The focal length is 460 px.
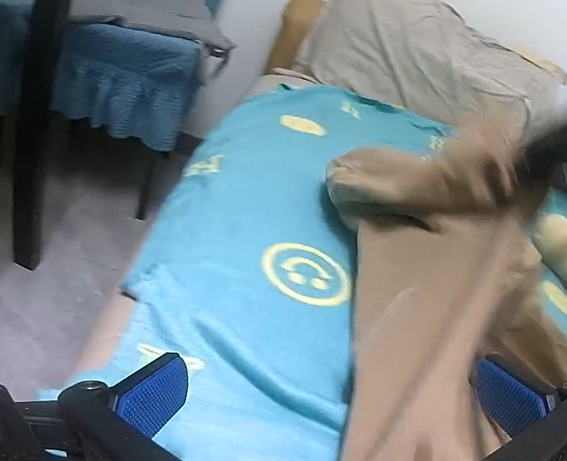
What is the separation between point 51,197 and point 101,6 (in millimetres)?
461

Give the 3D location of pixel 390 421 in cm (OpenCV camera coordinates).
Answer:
(6.0, 11.0, 24.5)

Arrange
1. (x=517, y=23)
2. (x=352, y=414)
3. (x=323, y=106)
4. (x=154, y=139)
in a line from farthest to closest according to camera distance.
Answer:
1. (x=517, y=23)
2. (x=154, y=139)
3. (x=323, y=106)
4. (x=352, y=414)

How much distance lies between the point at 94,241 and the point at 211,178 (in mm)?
578

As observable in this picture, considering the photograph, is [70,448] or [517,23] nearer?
[70,448]

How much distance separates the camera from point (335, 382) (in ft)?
0.95

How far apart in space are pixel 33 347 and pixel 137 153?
0.75 metres

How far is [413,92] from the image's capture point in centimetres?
100.9

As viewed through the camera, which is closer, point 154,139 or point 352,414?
point 352,414

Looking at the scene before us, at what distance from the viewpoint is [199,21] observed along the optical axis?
1051 mm

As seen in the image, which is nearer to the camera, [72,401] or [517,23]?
[72,401]

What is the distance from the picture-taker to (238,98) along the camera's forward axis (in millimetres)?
1307

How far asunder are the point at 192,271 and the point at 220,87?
105.9 cm

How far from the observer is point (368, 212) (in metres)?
0.44

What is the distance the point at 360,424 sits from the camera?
0.802 feet

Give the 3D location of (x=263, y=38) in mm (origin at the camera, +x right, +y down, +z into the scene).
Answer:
(-65, -538, 1224)

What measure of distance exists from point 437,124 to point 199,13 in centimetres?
65.1

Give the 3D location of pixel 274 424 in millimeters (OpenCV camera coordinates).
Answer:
(-7, 106, 239)

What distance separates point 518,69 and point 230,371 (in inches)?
44.78

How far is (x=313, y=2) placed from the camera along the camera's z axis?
108.9 centimetres

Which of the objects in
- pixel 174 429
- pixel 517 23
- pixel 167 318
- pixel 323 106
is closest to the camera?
pixel 174 429

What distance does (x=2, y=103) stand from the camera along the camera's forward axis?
87.6 centimetres

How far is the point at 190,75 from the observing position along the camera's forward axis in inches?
35.99
